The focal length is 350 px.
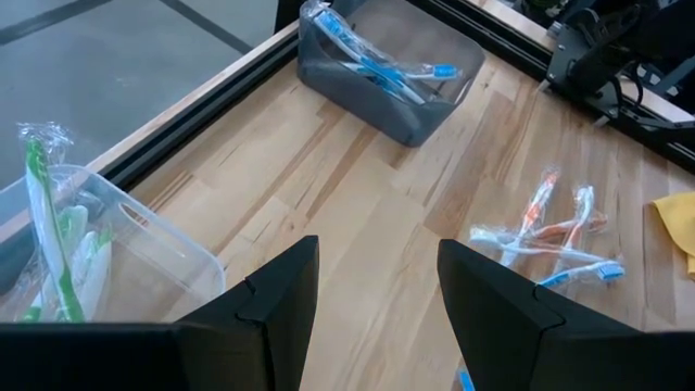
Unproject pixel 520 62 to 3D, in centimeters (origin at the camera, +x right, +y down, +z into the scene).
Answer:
(27.9, -22.2, 56.9)

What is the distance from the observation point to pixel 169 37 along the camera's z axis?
5.167ft

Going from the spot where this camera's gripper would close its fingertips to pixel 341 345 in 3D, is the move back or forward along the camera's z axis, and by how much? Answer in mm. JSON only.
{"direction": "forward", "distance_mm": 173}

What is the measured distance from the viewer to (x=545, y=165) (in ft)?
1.537

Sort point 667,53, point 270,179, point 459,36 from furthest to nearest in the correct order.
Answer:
point 667,53 > point 459,36 > point 270,179

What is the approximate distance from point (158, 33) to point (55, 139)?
1.684 meters

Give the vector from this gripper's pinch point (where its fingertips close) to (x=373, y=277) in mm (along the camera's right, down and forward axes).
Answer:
(11, 53, 211)

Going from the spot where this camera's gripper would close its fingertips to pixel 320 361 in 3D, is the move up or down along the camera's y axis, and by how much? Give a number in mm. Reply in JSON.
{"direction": "down", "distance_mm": 108}

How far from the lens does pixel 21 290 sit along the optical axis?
0.225 meters

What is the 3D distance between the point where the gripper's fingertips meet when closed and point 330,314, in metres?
0.201

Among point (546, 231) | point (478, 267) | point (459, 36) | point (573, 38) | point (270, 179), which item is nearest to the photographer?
point (478, 267)

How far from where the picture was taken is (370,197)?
0.365 meters

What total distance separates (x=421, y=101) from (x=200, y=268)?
30.8 centimetres

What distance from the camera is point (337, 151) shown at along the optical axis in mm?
383

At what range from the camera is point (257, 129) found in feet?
1.208

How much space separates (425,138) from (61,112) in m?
1.418

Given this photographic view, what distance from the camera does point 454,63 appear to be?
1.435 feet

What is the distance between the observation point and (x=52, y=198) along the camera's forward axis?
0.205 m

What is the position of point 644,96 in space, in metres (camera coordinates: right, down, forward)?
(0.521, -0.181, 0.615)

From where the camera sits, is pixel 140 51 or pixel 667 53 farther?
pixel 140 51

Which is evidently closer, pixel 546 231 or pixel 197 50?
pixel 546 231

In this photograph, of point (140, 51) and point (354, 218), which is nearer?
point (354, 218)

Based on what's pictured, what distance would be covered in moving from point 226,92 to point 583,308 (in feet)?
1.205

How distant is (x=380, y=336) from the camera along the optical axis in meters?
0.295

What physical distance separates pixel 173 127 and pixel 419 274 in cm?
27.0

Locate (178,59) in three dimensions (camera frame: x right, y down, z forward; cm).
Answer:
(-74.7, -60.9, 152.5)

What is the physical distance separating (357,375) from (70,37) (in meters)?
1.808
